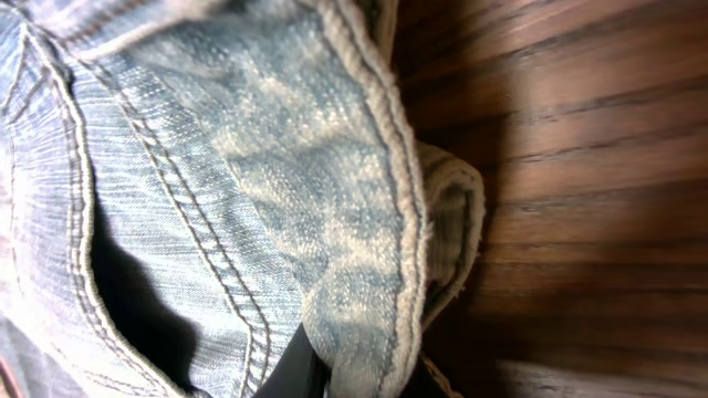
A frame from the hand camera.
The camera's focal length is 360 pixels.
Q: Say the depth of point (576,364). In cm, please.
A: 7.7cm or so.
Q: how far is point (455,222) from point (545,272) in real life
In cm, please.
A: Approximately 2.2cm.
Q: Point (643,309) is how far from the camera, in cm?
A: 6.7cm from the camera.
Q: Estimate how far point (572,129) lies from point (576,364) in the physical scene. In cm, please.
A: 5.1cm or so.
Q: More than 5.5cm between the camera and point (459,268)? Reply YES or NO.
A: YES
